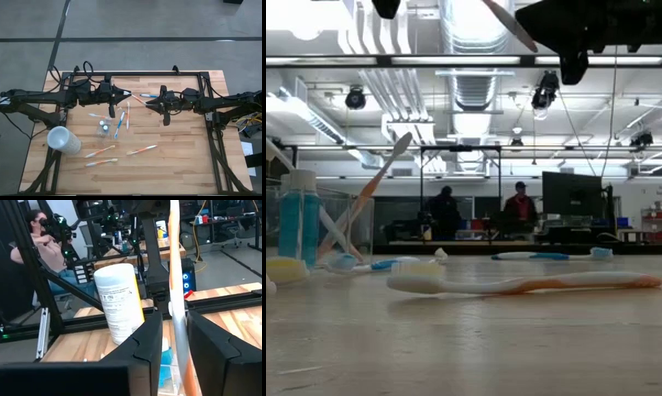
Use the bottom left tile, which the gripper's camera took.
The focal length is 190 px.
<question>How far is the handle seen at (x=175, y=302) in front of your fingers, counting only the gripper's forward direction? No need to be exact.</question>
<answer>Around 1 cm forward.</answer>
